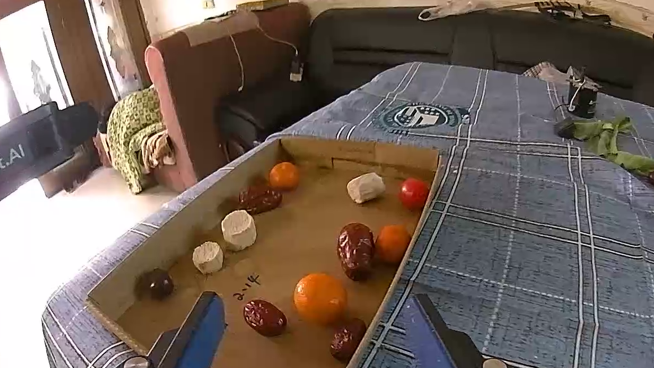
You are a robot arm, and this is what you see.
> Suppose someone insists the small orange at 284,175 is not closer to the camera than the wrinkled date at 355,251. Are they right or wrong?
right
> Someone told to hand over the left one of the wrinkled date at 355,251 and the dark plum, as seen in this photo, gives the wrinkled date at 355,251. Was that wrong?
yes
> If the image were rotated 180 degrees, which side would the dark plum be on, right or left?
right
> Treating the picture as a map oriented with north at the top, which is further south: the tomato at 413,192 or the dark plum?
the dark plum
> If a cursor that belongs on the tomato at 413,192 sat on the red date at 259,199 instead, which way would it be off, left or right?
left
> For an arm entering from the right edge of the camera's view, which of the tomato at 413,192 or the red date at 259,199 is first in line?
the tomato
